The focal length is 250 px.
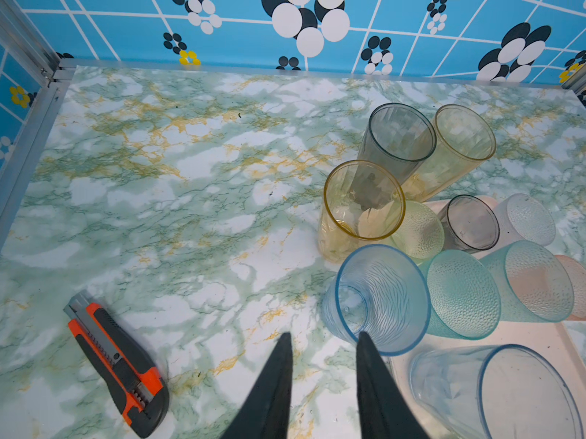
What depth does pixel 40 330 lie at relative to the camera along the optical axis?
0.317m

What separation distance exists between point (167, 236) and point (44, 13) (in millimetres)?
411

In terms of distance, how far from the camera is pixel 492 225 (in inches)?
11.64

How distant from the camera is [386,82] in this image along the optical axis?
0.496 meters

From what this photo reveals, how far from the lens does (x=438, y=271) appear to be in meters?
0.231

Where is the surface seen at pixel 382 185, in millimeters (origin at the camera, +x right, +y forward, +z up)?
(101, 261, 36)

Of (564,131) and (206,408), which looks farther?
(564,131)

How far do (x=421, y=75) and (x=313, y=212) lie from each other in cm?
44.8

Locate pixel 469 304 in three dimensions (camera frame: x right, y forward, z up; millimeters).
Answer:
(171, 223, -77)

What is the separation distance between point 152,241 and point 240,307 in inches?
5.67

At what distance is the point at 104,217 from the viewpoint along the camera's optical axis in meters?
0.366

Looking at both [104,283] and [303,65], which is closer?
[104,283]

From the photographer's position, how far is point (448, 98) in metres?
0.489

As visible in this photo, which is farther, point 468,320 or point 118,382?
point 118,382

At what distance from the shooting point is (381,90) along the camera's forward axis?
487 mm

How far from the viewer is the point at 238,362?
12.13 inches

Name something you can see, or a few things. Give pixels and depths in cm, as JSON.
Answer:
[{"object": "orange-and-black utility knife", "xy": [116, 365], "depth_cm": 29.1}]

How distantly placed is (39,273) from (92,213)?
8.0 cm
